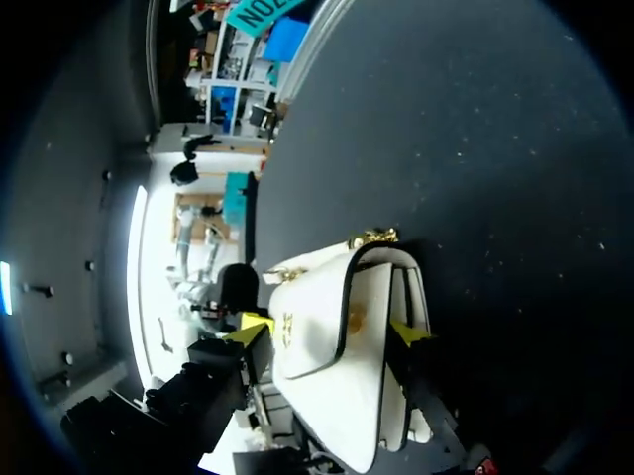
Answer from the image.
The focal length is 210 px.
The depth of the point at <392, 202> minus the depth of the point at <424, 228> comes out to 2.4 cm.
The point at <419, 179> has a depth from the camera of 11.0 cm.
The point at <157, 176> sits 262.8 cm from the camera.
The distance of the point at <424, 228> from the point at <392, 202> is about 3.2 cm.
